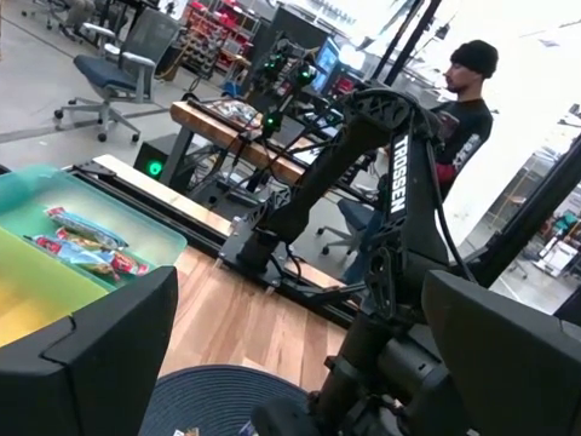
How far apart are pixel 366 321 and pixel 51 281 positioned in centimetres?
34.6

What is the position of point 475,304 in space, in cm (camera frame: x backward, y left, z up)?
(-8.5, -3.9, -1.8)

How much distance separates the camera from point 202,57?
4554 millimetres

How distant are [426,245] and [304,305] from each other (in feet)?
1.33

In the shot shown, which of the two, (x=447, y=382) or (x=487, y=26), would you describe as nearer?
(x=447, y=382)

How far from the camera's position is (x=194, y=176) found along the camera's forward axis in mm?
2703

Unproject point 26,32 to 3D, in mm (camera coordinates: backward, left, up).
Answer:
(-4543, 3185, 2238)

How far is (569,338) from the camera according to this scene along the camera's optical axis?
0.225 ft

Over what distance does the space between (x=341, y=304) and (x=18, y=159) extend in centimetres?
236.1

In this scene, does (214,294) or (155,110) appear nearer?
(214,294)

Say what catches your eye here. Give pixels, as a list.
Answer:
- person (464, 109)

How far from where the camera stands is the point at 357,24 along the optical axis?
13.568 feet

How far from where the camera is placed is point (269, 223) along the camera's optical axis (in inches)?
27.19

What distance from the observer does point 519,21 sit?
4379 mm

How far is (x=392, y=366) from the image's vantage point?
33.8 centimetres

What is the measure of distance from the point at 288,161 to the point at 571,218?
3.71 metres

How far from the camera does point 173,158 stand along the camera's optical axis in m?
1.82

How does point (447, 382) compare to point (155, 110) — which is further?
point (155, 110)
